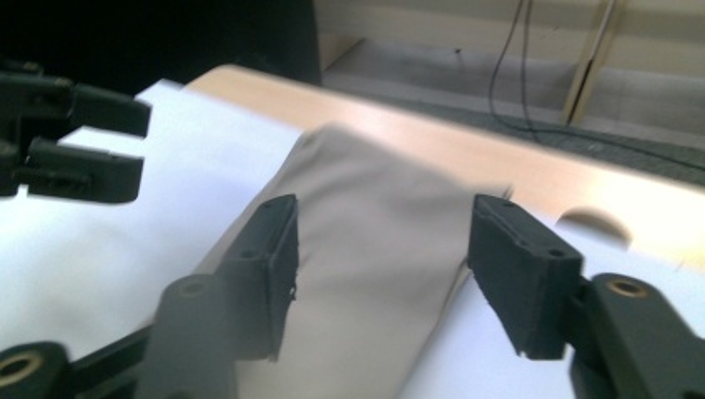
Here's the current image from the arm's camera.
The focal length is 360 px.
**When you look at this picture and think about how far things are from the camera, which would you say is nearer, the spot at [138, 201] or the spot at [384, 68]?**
The closer one is the spot at [138, 201].

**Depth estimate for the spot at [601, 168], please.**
Depth: 32.3 cm.

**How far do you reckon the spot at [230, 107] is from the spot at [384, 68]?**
They're about 148.2 cm apart.

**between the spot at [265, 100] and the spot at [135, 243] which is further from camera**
Probably the spot at [265, 100].

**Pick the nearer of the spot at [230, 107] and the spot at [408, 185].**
The spot at [408, 185] is the nearer one.

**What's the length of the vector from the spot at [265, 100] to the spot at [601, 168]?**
I get 38.8 cm.

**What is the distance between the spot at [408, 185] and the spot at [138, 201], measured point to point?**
Roughly 24.9 cm in a straight line.

